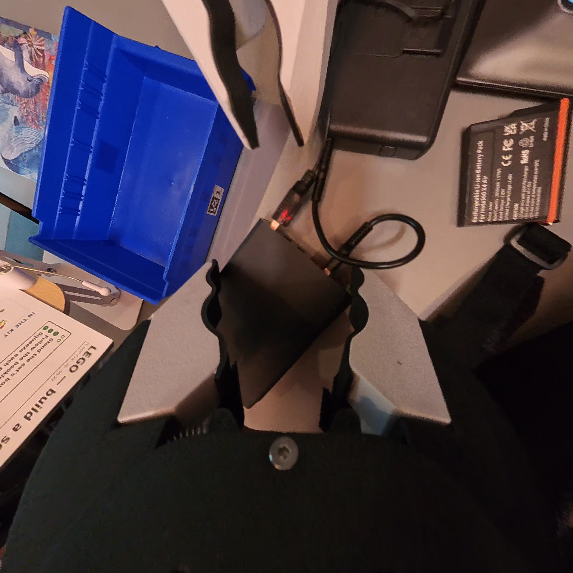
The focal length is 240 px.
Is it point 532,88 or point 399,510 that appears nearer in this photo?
point 399,510

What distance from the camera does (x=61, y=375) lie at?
0.705 ft

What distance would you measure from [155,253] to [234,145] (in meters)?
0.21

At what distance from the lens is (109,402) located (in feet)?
0.20

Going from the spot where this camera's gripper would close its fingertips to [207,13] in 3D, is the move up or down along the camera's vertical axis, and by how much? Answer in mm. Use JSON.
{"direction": "up", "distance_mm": 88}

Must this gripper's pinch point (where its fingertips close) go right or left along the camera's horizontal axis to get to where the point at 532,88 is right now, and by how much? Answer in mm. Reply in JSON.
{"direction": "right", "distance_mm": 116}

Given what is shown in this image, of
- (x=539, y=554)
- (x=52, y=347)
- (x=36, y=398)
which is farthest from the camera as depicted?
(x=52, y=347)

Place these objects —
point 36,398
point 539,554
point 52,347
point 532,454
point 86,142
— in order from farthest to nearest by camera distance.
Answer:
point 86,142, point 52,347, point 36,398, point 532,454, point 539,554

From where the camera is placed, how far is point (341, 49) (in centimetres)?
11.7

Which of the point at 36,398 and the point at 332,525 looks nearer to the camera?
the point at 332,525

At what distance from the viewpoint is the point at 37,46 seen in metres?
0.37

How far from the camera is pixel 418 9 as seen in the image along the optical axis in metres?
0.11

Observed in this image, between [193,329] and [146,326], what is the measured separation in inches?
0.68

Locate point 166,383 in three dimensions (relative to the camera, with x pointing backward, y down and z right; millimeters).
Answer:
(-67, 27, -33)

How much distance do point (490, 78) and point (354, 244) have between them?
99 mm

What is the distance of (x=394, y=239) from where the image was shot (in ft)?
0.47

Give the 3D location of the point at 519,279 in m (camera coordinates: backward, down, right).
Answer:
(-0.127, -0.004, 0.124)

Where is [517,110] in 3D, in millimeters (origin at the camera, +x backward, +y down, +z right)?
(-114, -83, 109)

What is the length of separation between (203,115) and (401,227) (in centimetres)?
35.5

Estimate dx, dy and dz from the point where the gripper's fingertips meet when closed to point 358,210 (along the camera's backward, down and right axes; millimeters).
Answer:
(5, -31, 44)

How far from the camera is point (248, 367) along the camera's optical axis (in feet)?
0.48

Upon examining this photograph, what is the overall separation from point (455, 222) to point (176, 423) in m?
0.16

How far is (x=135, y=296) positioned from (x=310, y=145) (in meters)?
0.41

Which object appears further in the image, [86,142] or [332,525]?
[86,142]

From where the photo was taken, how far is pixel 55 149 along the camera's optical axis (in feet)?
1.01

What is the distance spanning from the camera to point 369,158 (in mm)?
141

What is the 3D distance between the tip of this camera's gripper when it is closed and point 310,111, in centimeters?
7.7
